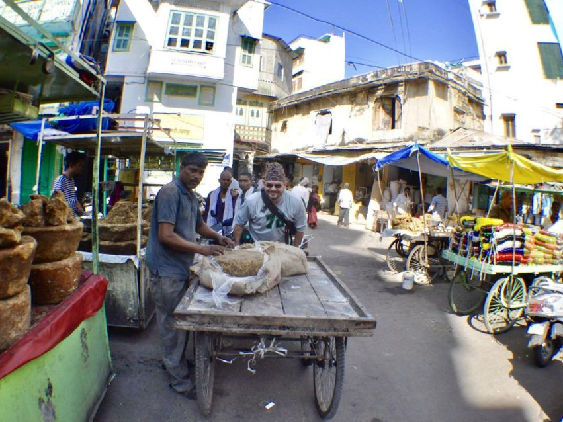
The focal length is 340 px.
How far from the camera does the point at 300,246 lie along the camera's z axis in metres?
3.82

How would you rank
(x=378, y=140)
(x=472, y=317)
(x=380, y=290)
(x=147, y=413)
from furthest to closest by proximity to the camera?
(x=378, y=140) > (x=380, y=290) > (x=472, y=317) > (x=147, y=413)

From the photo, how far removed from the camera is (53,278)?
2.09 meters

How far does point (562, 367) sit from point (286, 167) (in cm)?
1931

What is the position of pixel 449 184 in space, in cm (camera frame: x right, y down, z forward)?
(642, -100, 1333)

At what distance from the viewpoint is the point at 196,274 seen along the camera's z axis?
278 centimetres

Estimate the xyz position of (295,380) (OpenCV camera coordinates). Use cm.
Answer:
(13, 161, 324)

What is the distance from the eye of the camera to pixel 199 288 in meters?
2.50

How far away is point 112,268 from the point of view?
3.61 m

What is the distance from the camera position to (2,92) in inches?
90.6

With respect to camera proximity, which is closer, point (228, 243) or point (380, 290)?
point (228, 243)

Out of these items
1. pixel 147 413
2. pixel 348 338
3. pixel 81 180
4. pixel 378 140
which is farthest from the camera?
pixel 378 140

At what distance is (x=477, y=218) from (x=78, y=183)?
11.5 m

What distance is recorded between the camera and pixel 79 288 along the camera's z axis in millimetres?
2379

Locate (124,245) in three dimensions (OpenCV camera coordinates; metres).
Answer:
(-1.84, 0.40, 3.92)

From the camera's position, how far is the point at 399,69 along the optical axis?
14938 millimetres

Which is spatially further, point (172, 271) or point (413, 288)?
point (413, 288)

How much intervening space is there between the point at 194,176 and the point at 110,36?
16.5 metres

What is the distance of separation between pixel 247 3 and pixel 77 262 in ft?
57.1

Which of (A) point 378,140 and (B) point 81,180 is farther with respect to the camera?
(A) point 378,140

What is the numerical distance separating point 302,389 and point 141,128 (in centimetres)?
368

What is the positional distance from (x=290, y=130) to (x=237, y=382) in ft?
61.9

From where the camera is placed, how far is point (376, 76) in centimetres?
1572
